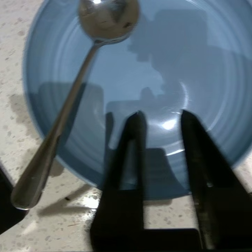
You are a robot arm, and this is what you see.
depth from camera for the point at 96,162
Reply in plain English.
The point at 96,162 sits about 187 millimetres away.
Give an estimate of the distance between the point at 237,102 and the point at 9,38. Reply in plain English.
That's roughly 203 millimetres.
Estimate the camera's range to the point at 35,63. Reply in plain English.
Estimated at 182 millimetres.
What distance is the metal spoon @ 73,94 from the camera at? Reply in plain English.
180 millimetres or so.
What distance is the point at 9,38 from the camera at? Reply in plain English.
Estimated at 204 millimetres.
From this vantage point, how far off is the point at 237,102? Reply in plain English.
182 millimetres from the camera.
